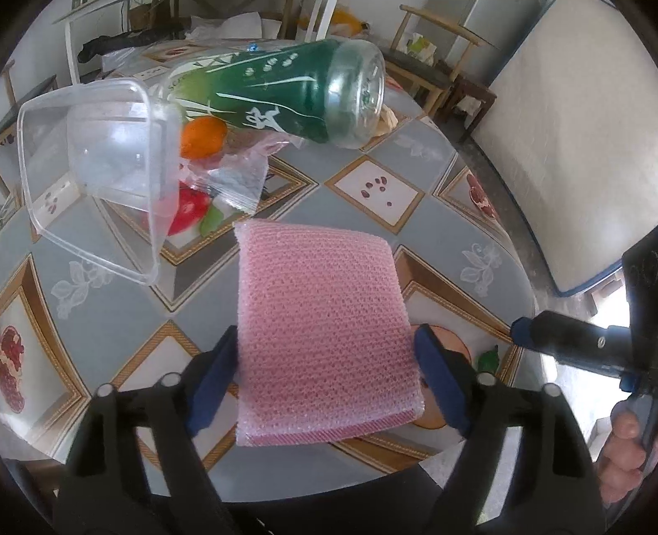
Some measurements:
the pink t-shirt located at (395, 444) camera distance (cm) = not in this picture
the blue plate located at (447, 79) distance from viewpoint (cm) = can't see any blue plate
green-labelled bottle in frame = yes
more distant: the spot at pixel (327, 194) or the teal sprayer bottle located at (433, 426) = teal sprayer bottle not found
